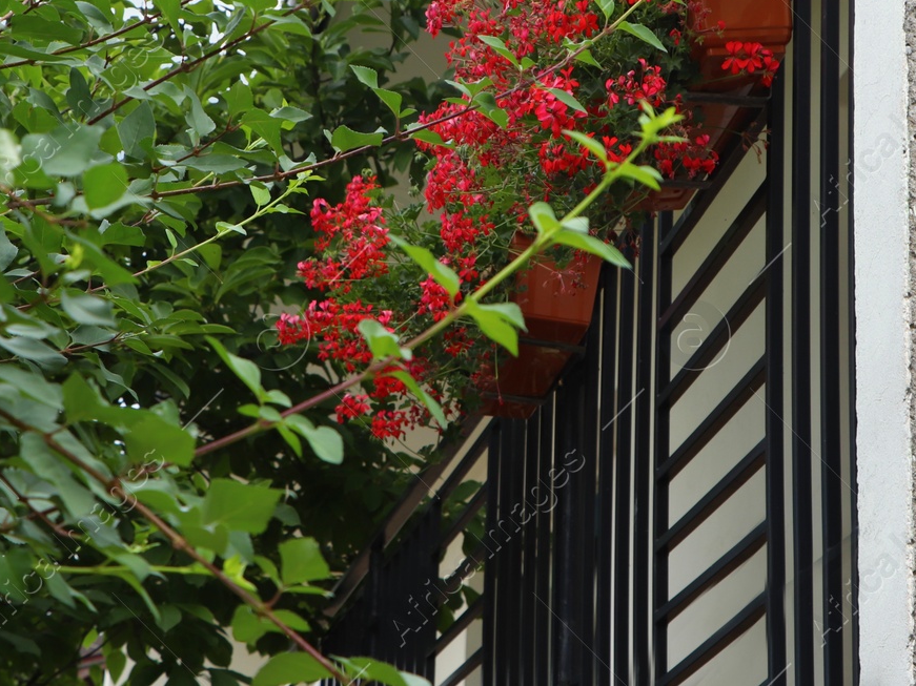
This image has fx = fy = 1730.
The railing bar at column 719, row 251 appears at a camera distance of 7.9 ft.
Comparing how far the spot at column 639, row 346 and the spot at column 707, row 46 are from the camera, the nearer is the spot at column 707, row 46.
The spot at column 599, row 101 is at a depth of 7.7 ft.
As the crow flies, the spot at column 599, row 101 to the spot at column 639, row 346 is 1.6 ft.
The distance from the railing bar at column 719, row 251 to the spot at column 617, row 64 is 1.0 ft.
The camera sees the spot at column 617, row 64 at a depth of 7.6 ft.
